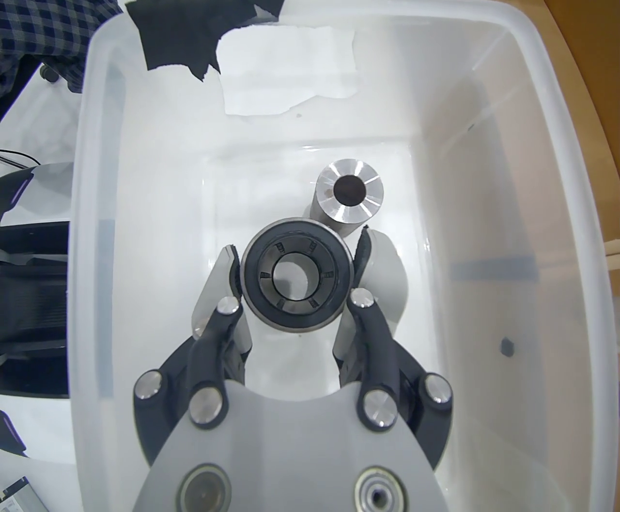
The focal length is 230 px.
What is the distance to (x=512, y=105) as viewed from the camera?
10.0 centimetres

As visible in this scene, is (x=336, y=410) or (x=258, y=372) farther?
(x=258, y=372)

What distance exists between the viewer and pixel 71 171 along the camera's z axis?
432 mm

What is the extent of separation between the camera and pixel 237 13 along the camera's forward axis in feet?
0.294

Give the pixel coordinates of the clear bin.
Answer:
[534, 145]

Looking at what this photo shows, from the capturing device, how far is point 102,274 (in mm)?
84

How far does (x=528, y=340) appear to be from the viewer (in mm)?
101

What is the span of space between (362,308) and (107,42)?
14.9 cm

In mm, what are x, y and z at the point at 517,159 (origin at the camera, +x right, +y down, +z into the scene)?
(103, -42, 101)

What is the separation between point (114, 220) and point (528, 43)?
0.199 m

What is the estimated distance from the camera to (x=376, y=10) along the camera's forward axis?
9.1 cm

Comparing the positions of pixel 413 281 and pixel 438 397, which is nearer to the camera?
pixel 438 397

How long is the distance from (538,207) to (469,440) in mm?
156

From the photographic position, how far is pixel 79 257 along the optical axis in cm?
7.7

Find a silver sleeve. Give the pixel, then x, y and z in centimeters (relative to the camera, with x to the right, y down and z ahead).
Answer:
(349, 197), at (2.7, -2.9, 12.8)

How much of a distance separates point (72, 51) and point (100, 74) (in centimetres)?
33.9

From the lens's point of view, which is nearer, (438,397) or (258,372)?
(438,397)

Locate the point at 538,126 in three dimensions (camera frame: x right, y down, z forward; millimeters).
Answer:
(104, -53, 89)

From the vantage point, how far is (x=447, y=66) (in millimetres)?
119
